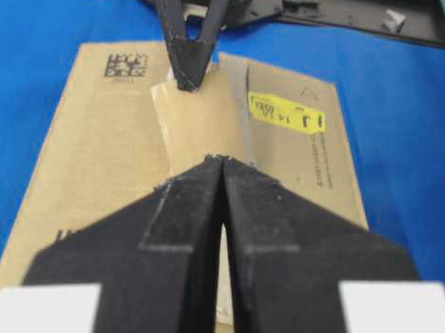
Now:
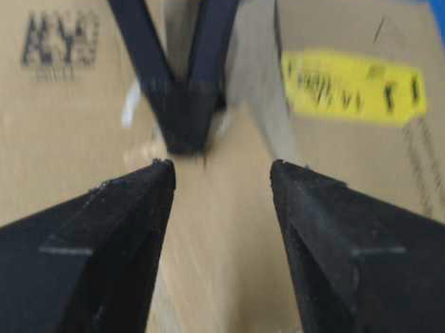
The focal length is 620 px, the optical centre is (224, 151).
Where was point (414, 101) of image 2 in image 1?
[319, 125]
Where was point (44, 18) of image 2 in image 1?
[117, 56]
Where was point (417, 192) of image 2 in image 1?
[314, 165]
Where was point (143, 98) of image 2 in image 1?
[170, 98]
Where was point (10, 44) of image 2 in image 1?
[98, 64]
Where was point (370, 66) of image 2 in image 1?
[296, 106]
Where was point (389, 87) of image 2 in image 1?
[305, 117]
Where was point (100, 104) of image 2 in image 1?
[147, 96]
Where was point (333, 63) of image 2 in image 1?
[276, 100]
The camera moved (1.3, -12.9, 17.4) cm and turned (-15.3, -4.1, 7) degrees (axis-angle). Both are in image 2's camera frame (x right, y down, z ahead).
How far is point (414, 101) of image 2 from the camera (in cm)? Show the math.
Same point in image 1: (319, 125)
Lens distortion: small
Corrected for the turn = (319, 125) rotated by (15.3, 4.1, -7) degrees = (357, -63)
Shift in y = -63 - 101 = -164 px
Pixels from centre = -63 - 151 = -214 px
Depth = (focal length · move down - pixels from centre · move ahead) / shift = (620 · (-12.9) - (-214) · 17.4) / (-164) = (-7998 - (-3723.6)) / (-164) = -4274.4 / (-164) = 26.1 cm
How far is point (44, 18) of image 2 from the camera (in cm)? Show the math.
Same point in image 1: (117, 56)
Lens distortion: small
Corrected for the turn = (117, 56) rotated by (15.3, 4.1, -7) degrees = (134, -110)
Shift in y = -110 - 18 = -128 px
Pixels from centre = -110 - 151 = -261 px
Depth = (focal length · move down - pixels from centre · move ahead) / shift = (620 · (-12.9) - (-261) · 17.4) / (-128) = (-7998 - (-4541.4)) / (-128) = -3456.6 / (-128) = 27.0 cm
